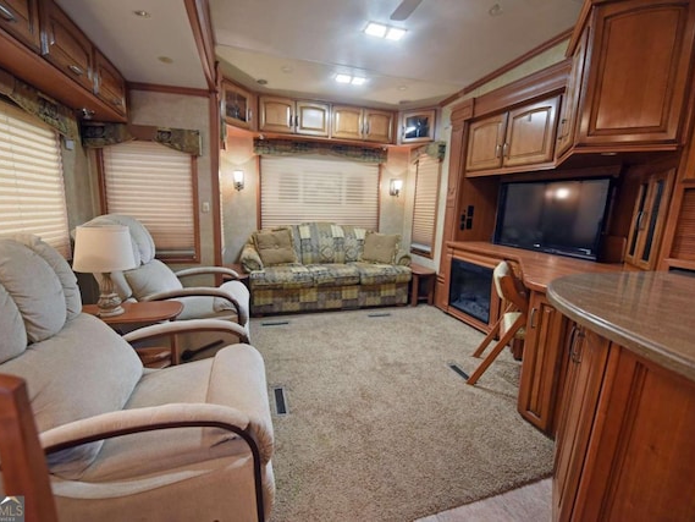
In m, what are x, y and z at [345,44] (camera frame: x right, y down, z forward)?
(-0.03, -1.80, 2.64)

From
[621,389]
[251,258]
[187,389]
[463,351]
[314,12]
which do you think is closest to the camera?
[621,389]

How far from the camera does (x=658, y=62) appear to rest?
1715 mm

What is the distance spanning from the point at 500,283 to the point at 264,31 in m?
2.57

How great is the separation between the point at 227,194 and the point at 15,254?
314 centimetres

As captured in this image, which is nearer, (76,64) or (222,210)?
(76,64)

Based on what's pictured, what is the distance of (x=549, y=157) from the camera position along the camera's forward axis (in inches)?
106

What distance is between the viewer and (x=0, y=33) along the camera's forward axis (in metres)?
1.29

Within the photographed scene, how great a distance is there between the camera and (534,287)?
5.96 feet

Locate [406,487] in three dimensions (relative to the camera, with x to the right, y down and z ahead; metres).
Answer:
(0.26, 1.03, 1.45)

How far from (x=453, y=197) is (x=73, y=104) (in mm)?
3599

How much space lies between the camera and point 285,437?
5.64 feet

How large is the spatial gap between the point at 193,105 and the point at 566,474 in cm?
361

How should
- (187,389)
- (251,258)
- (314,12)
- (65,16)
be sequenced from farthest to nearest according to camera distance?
1. (251,258)
2. (314,12)
3. (65,16)
4. (187,389)

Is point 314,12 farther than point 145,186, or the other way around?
point 145,186

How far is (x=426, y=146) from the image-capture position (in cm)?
418

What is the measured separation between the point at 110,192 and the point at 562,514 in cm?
377

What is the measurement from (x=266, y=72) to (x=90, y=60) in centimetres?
158

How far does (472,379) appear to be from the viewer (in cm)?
230

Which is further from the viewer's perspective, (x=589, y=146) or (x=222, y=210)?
(x=222, y=210)

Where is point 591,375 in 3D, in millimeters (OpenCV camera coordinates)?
(692, 326, 923)

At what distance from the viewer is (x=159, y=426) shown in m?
0.87

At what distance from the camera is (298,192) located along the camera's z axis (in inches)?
175
